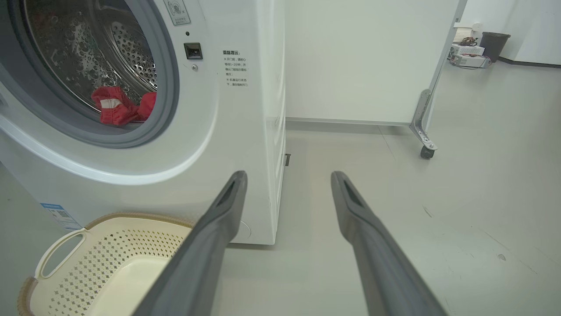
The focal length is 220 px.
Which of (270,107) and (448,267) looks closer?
(270,107)

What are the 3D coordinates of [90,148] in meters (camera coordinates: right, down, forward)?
(-0.360, -0.050, 0.400)

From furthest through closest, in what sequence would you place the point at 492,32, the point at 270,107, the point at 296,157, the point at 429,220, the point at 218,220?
the point at 492,32 > the point at 296,157 > the point at 429,220 > the point at 270,107 > the point at 218,220

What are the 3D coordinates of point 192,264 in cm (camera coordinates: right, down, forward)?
(-2.7, 2.7, 6.5)

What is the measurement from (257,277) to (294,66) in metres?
0.761

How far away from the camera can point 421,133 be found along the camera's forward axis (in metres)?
0.903

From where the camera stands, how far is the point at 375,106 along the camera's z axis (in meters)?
0.909

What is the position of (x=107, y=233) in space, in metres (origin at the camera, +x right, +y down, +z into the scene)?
(-0.383, 0.132, 0.470)

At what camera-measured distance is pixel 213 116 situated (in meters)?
0.328

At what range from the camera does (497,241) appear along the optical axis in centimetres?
55.2

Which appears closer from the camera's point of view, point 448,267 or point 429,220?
point 448,267

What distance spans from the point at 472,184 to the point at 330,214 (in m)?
0.535

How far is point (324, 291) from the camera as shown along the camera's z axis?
18.73 inches

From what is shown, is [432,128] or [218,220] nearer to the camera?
[218,220]

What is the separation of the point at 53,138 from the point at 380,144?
41.30 inches

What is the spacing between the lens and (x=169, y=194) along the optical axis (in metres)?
0.439

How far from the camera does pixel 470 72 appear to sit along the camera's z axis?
1.999 metres

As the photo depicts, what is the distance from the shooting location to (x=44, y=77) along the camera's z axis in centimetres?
37.9

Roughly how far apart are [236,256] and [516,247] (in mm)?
739

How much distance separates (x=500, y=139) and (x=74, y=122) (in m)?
1.538

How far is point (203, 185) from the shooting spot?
1.367 feet

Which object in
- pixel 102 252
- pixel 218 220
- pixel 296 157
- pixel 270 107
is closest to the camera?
pixel 218 220

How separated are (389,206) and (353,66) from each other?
0.544 meters
